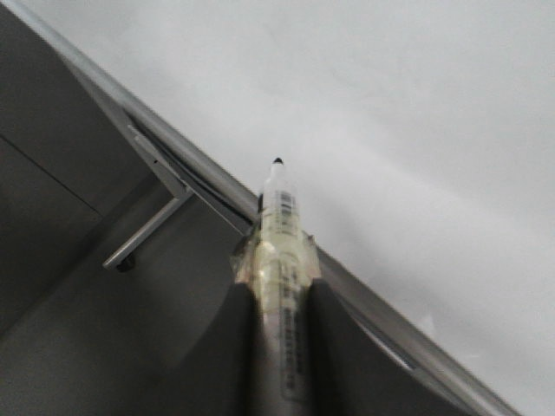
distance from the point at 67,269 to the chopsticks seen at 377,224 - not in the image
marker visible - 1
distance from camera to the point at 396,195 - 24.4 cm
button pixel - not in this picture
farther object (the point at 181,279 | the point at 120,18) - the point at 181,279
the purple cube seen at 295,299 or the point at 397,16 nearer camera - no purple cube in view
